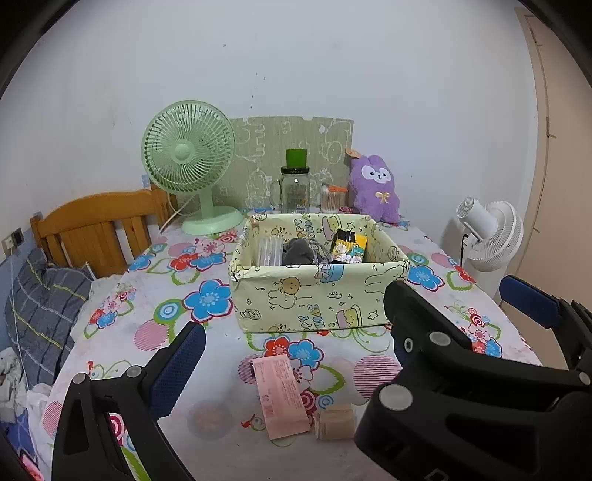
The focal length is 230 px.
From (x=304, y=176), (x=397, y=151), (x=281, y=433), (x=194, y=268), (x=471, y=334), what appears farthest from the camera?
(x=397, y=151)

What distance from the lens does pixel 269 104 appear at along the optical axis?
21.26 inches

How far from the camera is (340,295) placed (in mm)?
241

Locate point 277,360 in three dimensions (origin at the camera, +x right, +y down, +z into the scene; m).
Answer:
(-0.023, 0.109, 0.227)

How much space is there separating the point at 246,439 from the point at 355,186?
617 millimetres

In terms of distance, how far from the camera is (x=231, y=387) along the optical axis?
0.202m

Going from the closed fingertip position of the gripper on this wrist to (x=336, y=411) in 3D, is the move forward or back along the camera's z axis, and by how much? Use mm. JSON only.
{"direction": "forward", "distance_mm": 41}

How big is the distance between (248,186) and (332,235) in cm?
40.7

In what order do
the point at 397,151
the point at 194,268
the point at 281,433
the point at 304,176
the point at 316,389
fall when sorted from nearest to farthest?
the point at 281,433
the point at 316,389
the point at 194,268
the point at 304,176
the point at 397,151

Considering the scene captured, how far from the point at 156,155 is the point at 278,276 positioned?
405 mm

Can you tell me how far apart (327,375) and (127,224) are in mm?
793

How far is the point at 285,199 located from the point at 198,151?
9.48 inches

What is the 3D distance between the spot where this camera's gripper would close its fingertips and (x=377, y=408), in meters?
0.095

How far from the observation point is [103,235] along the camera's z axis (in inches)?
24.84

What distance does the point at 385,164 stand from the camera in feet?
2.026

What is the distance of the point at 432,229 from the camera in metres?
0.791

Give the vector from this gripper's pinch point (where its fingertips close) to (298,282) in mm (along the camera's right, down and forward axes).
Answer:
(0, -11, 94)

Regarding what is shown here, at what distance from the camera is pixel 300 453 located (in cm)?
14.3

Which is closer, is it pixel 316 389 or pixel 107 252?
pixel 316 389

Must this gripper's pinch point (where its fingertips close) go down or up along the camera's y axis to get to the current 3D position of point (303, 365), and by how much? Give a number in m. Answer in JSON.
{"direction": "down", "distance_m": 0.082}

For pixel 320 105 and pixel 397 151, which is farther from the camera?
pixel 397 151

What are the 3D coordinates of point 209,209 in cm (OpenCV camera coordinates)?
(-23.5, -12.8, 55.9)

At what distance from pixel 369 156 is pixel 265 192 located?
341mm

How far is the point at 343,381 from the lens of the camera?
211 mm

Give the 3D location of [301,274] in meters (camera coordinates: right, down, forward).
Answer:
(0.003, 0.015, 0.218)

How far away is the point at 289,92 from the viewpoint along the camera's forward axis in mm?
525

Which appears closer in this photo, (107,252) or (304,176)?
(304,176)
